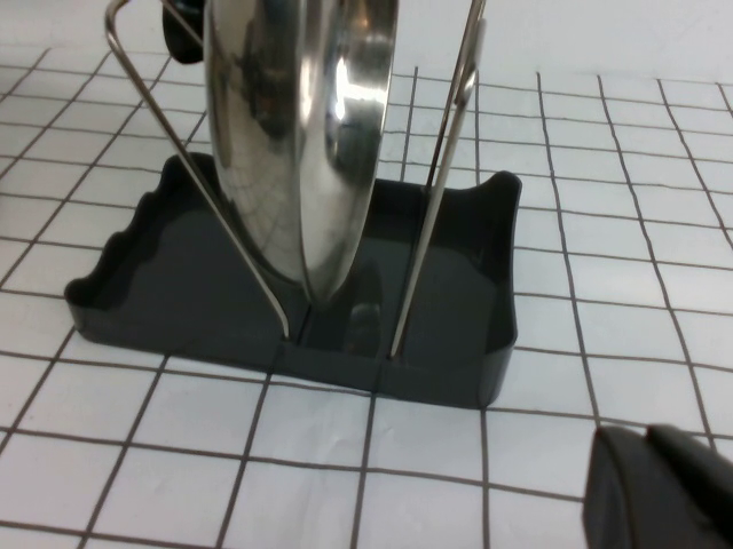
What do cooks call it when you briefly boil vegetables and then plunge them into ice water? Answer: Blanching
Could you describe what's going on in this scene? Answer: A shiny, round metal lid stands upright between bent metal wires on a dark holder with a shallow tray base. The holder sits on a white surface marked with dark lines, and part of a dark object pokes in at the bottom right.
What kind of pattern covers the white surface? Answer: A grid of dark lines
Can you tell if the dark grey rack seen at (458, 343) is more than 680 millimetres away from the camera? Answer: Nope
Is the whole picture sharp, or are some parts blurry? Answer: The middle is fairly clear, but the dark object in the bottom right corner is blurry.
Given the surface at (465, 499) and the surface at (123, 230), return the one farther from the camera. Reply in plain English. Answer: Measured from the camera, the farther of the surface at (465, 499) and the surface at (123, 230) is the surface at (123, 230).
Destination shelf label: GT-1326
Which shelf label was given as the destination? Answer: The destination shelf label is GT-1326.
